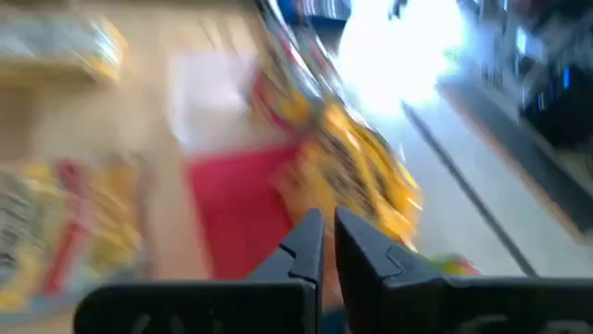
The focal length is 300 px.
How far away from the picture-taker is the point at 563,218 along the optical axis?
5.696ft

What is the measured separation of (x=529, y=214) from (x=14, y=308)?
2.090 meters

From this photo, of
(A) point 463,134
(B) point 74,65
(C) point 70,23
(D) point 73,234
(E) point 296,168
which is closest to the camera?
(D) point 73,234

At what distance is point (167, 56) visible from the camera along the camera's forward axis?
1.427 ft

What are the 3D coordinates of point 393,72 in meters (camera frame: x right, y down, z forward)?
(0.683, -0.708, 2.262)

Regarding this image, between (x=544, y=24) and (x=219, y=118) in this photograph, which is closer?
(x=219, y=118)

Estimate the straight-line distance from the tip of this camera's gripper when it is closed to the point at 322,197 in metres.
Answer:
0.158

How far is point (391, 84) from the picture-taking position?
2156 millimetres

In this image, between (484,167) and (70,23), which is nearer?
(70,23)

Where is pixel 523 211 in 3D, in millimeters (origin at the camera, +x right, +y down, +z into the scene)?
(1245, 249, 1685)

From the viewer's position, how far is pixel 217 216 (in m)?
0.302

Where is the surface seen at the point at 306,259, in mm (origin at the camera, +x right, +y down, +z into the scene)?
(1, 20, 67)

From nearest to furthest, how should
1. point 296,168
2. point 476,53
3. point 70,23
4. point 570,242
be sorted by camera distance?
1. point 296,168
2. point 70,23
3. point 570,242
4. point 476,53

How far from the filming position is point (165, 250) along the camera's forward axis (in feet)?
0.892

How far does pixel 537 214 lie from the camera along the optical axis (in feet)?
5.561

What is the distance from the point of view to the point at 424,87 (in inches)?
89.05

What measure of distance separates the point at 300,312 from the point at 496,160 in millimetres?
2252

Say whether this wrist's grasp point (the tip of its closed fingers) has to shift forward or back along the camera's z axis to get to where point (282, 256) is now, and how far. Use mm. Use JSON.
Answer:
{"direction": "back", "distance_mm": 41}

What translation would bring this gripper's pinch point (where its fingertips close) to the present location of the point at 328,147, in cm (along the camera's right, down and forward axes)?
(1.2, -3.6, 15.8)

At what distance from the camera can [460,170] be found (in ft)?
5.783

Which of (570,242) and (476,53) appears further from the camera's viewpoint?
(476,53)

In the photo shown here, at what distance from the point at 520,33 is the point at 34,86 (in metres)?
4.010

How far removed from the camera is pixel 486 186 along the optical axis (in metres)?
1.737

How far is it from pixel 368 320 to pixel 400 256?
0.016 metres

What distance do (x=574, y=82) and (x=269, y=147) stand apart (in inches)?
109.03

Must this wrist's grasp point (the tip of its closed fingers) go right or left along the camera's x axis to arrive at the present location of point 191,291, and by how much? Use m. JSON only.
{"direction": "left", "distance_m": 0.023}

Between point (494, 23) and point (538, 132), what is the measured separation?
72.52 inches
